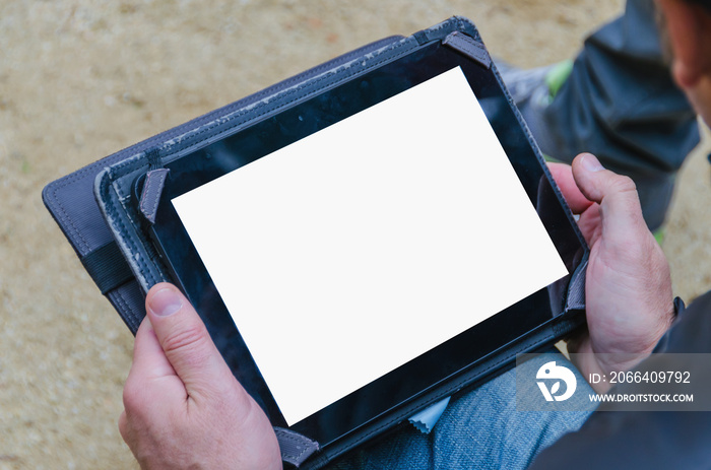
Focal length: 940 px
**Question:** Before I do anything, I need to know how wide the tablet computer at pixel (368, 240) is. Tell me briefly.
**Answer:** About 245 mm, judging by the image.

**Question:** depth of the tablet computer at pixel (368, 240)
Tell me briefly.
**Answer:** I'd say 614 mm.

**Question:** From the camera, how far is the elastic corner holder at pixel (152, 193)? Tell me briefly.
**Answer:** Approximately 572 mm.

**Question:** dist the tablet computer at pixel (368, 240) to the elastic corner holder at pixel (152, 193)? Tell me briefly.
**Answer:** Around 142 mm.

